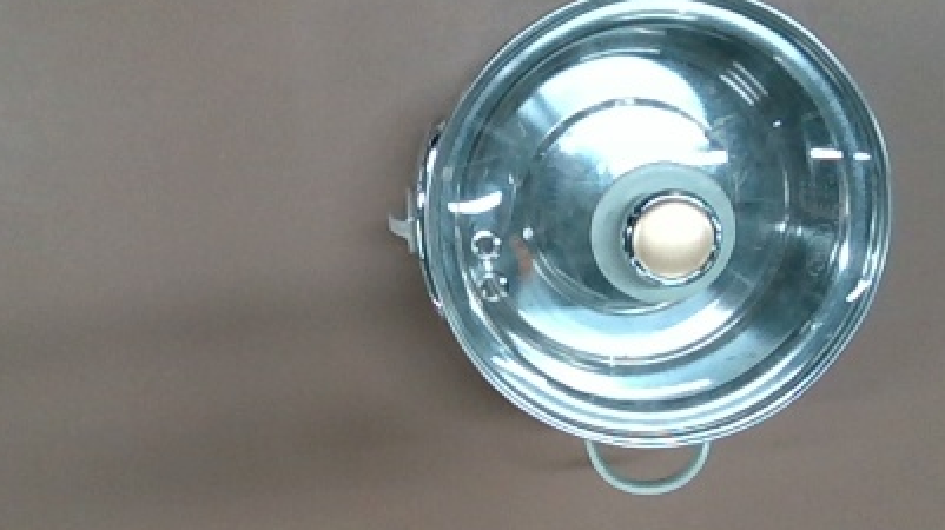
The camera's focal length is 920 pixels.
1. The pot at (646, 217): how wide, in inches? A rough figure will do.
about 9 in
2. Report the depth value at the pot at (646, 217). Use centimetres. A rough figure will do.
about 42 cm
